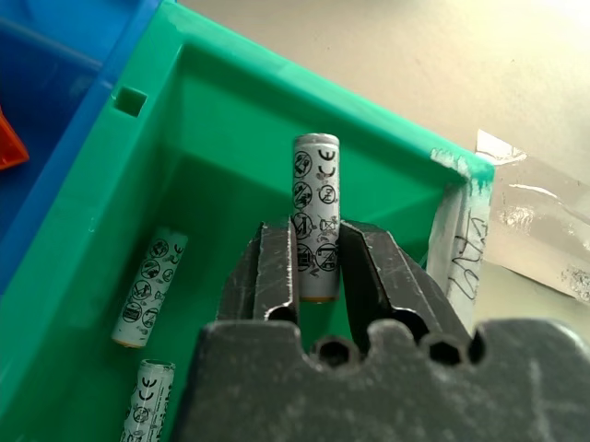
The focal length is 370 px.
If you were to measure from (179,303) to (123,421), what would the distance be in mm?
51

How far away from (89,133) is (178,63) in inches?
1.31

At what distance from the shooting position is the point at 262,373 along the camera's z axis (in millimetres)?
47

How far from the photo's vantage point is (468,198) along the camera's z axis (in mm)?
124

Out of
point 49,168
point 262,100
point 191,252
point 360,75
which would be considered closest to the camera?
point 49,168

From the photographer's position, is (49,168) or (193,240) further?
(193,240)

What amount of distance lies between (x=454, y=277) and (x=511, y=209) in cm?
13.9

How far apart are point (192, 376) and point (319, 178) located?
0.216 ft

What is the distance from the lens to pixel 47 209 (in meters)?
0.08

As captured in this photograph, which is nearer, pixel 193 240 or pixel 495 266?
pixel 193 240

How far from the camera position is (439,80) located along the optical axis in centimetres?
22.8

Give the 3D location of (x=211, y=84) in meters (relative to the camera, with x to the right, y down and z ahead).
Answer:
(-0.025, -0.043, 0.115)

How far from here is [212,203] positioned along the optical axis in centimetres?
17.4

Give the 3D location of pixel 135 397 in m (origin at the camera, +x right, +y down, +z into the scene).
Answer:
(-0.061, 0.070, 0.142)

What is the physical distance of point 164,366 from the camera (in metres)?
0.15

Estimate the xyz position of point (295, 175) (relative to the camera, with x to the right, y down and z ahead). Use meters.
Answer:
(0.001, -0.013, 0.104)

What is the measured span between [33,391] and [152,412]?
5.9 centimetres

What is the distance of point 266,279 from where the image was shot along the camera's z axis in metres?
0.07

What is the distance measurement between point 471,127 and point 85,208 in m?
0.23

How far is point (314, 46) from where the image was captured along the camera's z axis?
0.658 ft

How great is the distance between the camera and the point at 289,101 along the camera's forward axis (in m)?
0.11

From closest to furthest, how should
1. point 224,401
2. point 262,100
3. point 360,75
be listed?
point 224,401 < point 262,100 < point 360,75
